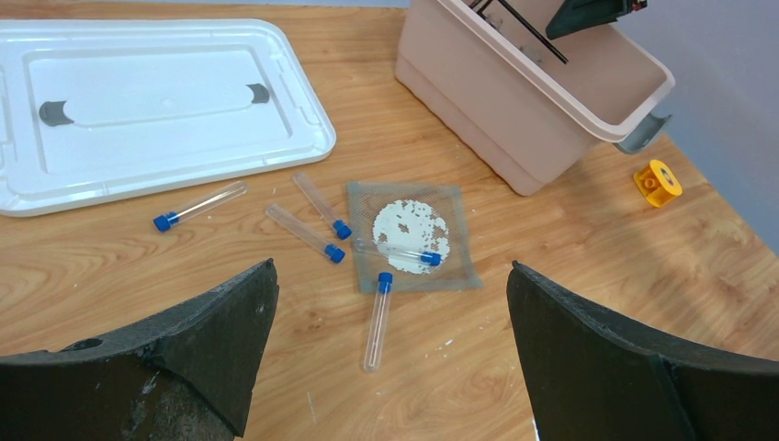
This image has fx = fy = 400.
**If the tiny blue-capped tube at pixel (x=196, y=207) were shoved to the left across the picture, would it head toward the middle or the edge?**
the edge

**If the camera swivels sideways, in which direction, left or right, does the tiny blue-capped tube at pixel (x=196, y=207) get centred before it is lost?**
left

**Would a sideways shift to the camera's left take the gripper away from or toward the blue cap at pixel (x=342, y=229)?**
toward

**With the picture turned half a revolution, where would the gripper lie relative to the blue cap at pixel (x=342, y=229), left or right?**
left

